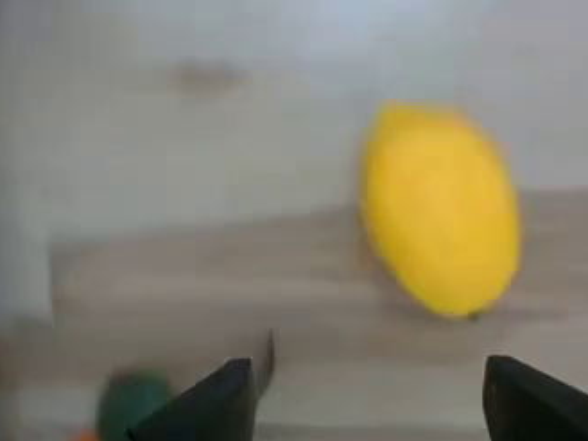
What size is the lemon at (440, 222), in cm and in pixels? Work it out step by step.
Physical size ≈ 6.5 cm
Opposite edges: (440, 108), (440, 314)
Size in the image = 314 - 108 = 206 px
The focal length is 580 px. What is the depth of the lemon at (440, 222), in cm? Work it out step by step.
Distance from the camera = focal length × physical size / size in the image = 580 × 6.5 / 206 = 18.3 cm
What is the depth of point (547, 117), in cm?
21.1
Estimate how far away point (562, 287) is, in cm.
22.0
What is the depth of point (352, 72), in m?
0.21
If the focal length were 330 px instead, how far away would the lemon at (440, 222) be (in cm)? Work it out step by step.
Distance from the camera = focal length × physical size / size in the image = 330 × 6.5 / 206 = 10.4 cm
